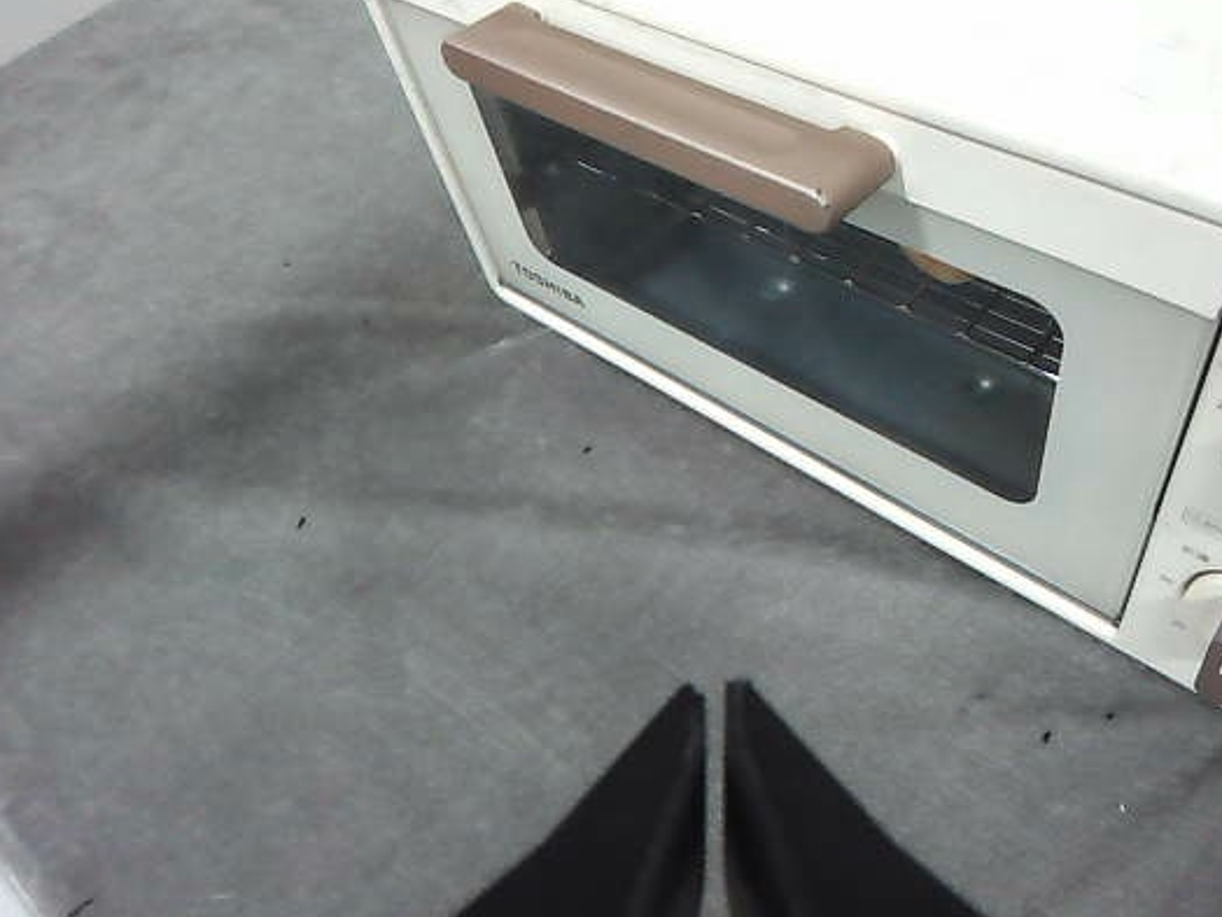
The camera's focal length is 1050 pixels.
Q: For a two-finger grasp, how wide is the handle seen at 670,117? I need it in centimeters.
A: 2.6 cm
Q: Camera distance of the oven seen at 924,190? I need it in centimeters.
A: 25.3 cm
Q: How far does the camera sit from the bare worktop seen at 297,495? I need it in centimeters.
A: 46.2 cm
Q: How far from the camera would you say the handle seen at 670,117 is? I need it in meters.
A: 0.268 m
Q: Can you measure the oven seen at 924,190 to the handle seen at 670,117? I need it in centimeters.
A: 6.7 cm
